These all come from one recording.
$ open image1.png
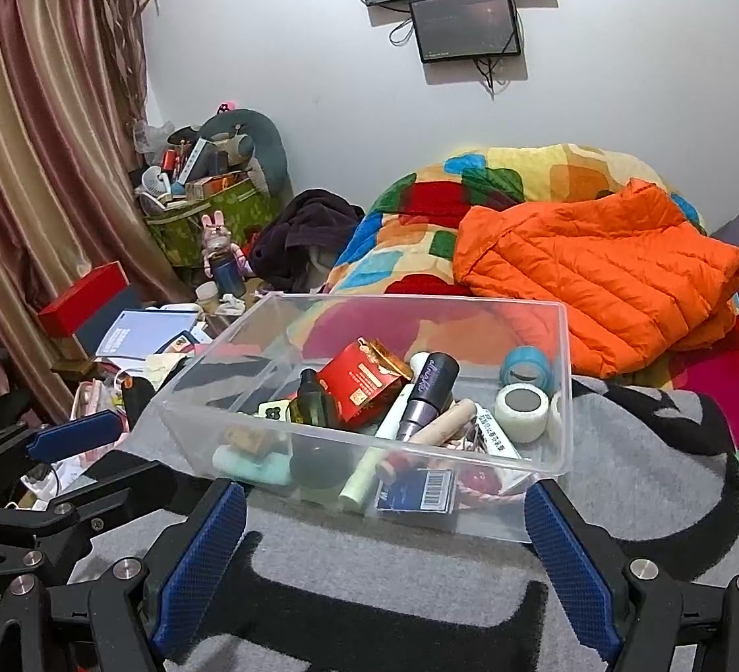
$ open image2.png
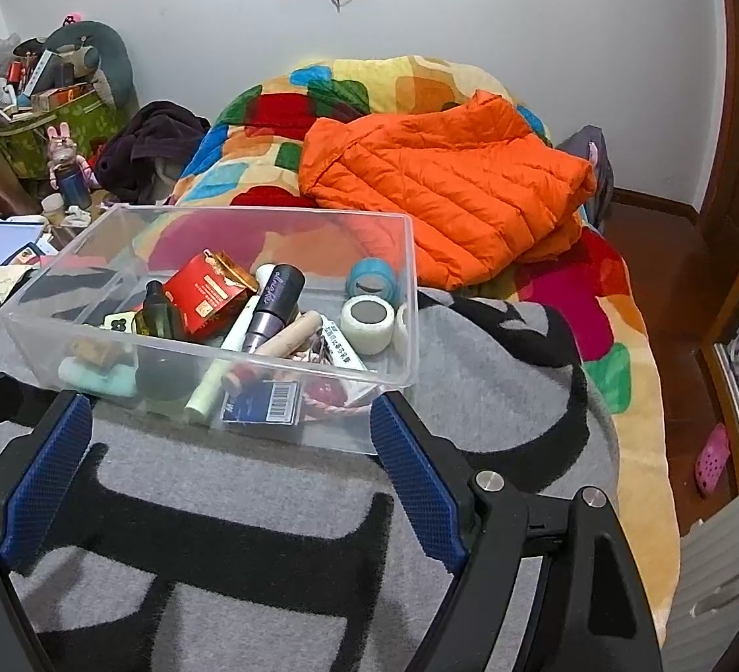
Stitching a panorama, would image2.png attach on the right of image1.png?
yes
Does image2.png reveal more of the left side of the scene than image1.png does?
no
